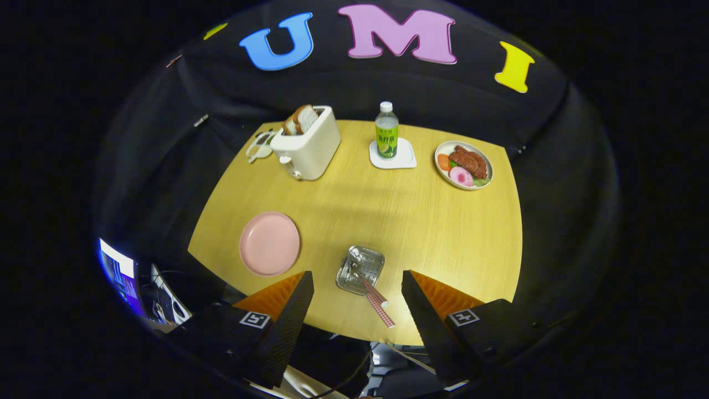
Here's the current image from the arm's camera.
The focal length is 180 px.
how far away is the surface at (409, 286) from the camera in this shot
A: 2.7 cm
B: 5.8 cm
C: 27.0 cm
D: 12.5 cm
D
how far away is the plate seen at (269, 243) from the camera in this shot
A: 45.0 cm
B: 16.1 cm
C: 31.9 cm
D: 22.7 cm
A
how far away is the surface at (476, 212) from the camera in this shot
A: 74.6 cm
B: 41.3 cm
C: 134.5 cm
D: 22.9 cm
B
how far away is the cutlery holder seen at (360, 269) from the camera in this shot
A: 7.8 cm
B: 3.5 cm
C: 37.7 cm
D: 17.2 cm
C
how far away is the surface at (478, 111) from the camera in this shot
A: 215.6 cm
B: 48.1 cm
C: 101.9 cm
B
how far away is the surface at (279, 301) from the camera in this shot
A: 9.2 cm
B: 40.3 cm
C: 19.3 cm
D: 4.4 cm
A
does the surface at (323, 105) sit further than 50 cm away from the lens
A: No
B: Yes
B
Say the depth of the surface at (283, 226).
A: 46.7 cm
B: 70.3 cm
A
